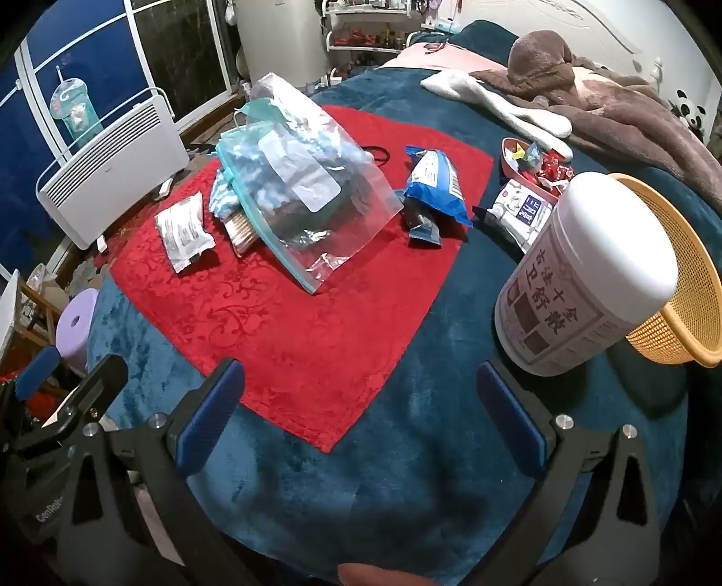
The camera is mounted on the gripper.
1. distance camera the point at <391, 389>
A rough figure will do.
0.19 m
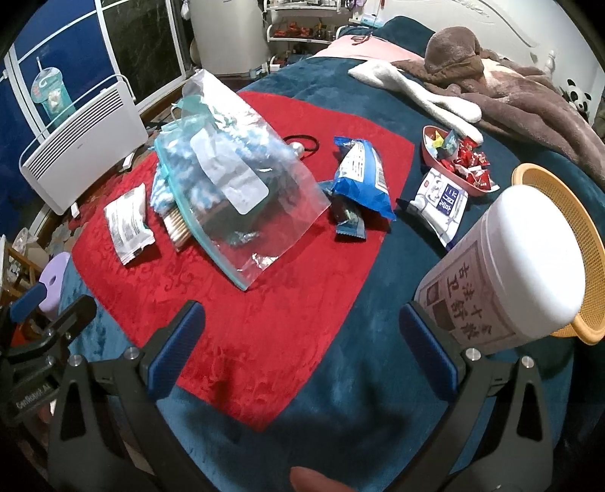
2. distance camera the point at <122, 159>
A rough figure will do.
1.00 m
